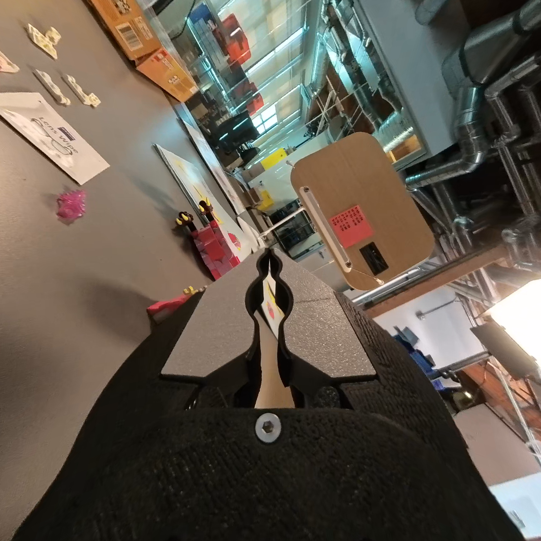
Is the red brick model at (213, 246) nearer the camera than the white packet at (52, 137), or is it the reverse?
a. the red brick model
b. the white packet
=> b
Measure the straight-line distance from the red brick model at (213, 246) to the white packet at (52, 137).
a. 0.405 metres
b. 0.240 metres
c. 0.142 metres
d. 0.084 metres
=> c
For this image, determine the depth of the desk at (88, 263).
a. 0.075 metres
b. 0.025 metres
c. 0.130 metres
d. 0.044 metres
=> c
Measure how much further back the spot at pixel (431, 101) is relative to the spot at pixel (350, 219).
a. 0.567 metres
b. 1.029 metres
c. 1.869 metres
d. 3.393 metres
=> c
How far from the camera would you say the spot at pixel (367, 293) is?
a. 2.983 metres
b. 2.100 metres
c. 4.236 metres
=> c
